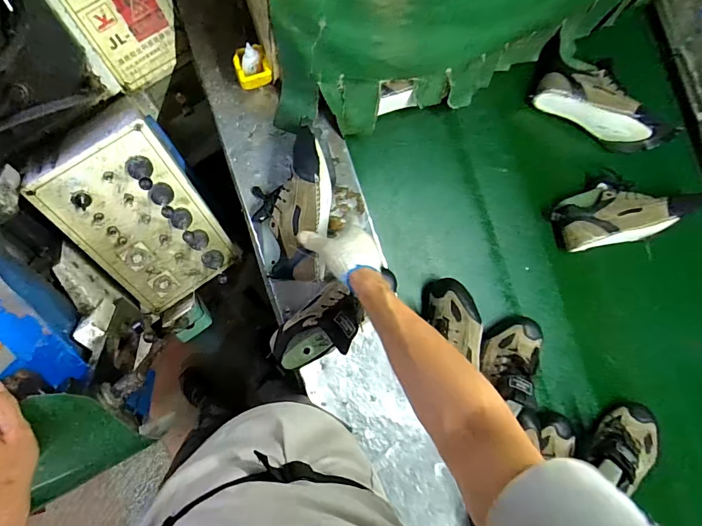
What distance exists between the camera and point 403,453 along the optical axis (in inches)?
30.90

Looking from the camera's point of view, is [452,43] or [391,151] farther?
[391,151]

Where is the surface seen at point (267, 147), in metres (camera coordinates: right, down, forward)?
(-0.166, -0.224, 0.765)

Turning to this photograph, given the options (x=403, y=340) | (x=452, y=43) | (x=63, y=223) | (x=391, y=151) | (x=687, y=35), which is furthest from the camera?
(x=687, y=35)

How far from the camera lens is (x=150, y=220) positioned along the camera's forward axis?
0.708 meters

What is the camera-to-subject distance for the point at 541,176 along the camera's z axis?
3.026 feet

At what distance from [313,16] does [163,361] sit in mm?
1179

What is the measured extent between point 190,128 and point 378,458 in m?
1.054

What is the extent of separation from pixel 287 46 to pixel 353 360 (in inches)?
22.20

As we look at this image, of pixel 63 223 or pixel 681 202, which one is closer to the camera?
pixel 63 223

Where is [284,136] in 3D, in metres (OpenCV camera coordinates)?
(-0.133, -0.250, 0.779)

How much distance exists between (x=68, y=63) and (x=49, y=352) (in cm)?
51.7

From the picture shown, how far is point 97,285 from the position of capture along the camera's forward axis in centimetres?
71.2

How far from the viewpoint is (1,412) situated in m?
0.374

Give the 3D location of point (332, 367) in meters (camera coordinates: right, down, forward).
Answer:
(-0.039, 0.203, 0.777)

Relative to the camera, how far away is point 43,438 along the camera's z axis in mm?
410

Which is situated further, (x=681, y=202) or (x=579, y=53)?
(x=579, y=53)

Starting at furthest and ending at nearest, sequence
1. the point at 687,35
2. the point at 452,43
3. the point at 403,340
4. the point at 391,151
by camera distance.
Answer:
the point at 687,35 > the point at 391,151 > the point at 452,43 > the point at 403,340

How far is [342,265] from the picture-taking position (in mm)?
598

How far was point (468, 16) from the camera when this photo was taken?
704 mm

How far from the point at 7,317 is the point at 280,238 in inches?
18.25

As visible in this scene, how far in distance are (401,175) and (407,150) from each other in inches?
2.04

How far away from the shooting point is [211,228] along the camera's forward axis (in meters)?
0.787
